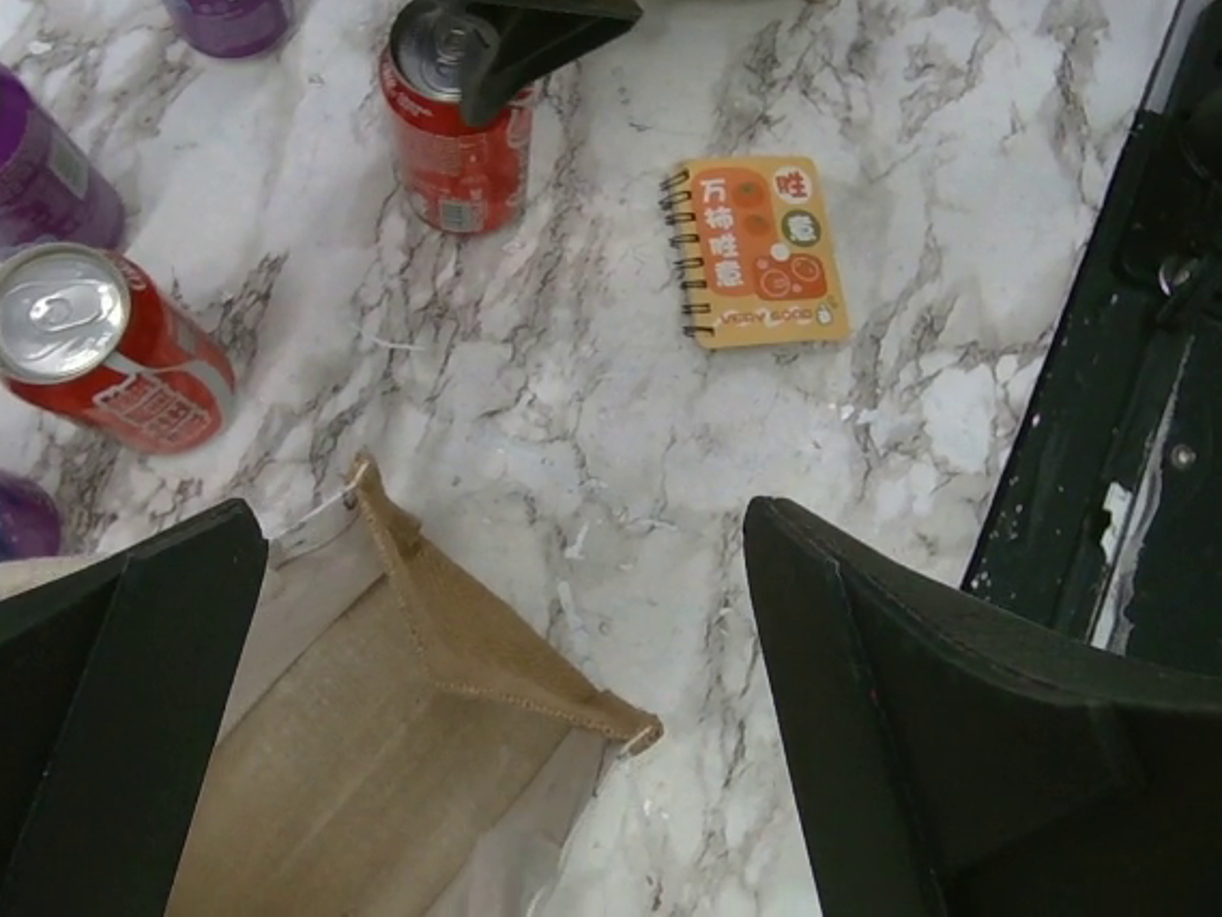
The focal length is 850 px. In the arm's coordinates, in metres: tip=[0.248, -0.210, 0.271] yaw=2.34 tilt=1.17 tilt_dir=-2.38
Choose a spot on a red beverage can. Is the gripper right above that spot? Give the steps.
Red beverage can: pixel (460, 175)
Spot straight below the gripper: (507, 609)
Offset right in the image ≈ -0.022 m
Offset up in the image ≈ 0.183 m
Image right, in the arm's axes = (cos(yaw), sin(yaw)) = (cos(2.34), sin(2.34)) = (-0.696, 0.718)
Image up, in the arm's axes = (-sin(yaw), cos(yaw)) = (-0.718, -0.696)
Move = offset right × image right + offset up × image up = -0.022 × (-0.696, 0.718) + 0.183 × (-0.718, -0.696) = (-0.116, -0.143) m
Target = tip + move = (0.248, -0.210) + (-0.116, -0.143) = (0.132, -0.353) m
Distance to move = √((-0.116)² + (-0.143)²) = 0.184 m
Lined up (within 0.02 m)? 0.184 ≥ 0.02, so no
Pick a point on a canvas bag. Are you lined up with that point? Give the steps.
Canvas bag: pixel (409, 761)
Spot straight below the gripper: (507, 609)
Offset right in the image ≈ -0.043 m
Offset up in the image ≈ -0.066 m
Image right, in the arm's axes = (cos(yaw), sin(yaw)) = (cos(2.34), sin(2.34)) = (-0.696, 0.718)
Image up, in the arm's axes = (-sin(yaw), cos(yaw)) = (-0.718, -0.696)
Move = offset right × image right + offset up × image up = -0.043 × (-0.696, 0.718) + (-0.066) × (-0.718, -0.696) = (0.077, 0.015) m
Target = tip + move = (0.248, -0.210) + (0.077, 0.015) = (0.325, -0.195) m
Distance to move = √(0.077² + 0.015²) = 0.078 m
Lined up (within 0.02 m)? 0.078 ≥ 0.02, so no
